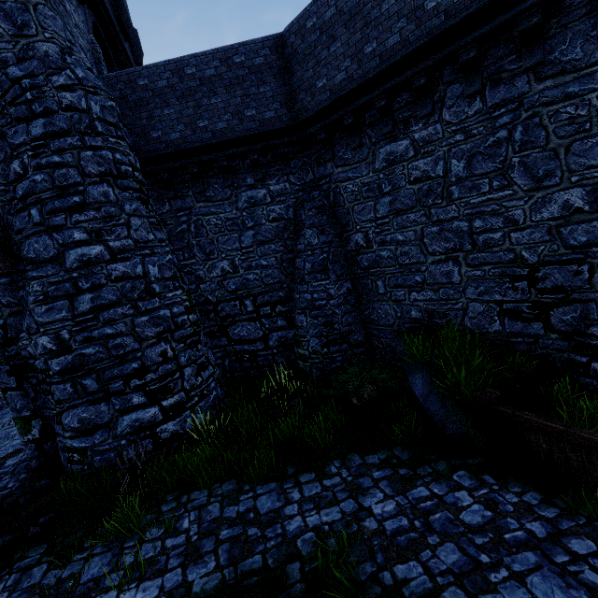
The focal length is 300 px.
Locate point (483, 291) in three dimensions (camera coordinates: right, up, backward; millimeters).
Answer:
(4491, 171, -7277)

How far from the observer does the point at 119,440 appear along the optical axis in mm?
7277

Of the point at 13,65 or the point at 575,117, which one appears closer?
the point at 575,117

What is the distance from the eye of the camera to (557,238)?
19.9 ft

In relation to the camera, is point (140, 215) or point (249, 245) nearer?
point (140, 215)

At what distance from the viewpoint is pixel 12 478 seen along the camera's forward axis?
748cm

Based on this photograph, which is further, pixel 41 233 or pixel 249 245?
pixel 249 245

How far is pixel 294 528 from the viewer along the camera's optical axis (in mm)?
4707

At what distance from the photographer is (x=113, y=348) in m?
7.18

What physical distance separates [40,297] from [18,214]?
2193 mm

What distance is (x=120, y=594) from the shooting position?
4230 mm

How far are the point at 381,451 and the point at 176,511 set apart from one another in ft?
13.3

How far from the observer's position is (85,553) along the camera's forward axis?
4984 millimetres

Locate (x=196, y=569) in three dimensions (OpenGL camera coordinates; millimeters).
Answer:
(-1496, -3954, -4371)

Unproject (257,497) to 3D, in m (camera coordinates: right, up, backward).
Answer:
(-0.76, -3.64, -5.48)

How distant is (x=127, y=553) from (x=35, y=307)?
5569 millimetres

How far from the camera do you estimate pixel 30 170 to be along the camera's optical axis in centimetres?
696

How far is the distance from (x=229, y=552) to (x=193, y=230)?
8.90 meters

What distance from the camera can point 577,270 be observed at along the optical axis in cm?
598

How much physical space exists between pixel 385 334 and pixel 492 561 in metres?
6.30

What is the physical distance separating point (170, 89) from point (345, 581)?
478 inches

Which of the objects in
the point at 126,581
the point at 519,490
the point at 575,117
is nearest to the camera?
the point at 126,581

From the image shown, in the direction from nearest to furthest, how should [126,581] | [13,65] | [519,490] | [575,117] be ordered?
[126,581] < [519,490] < [575,117] < [13,65]
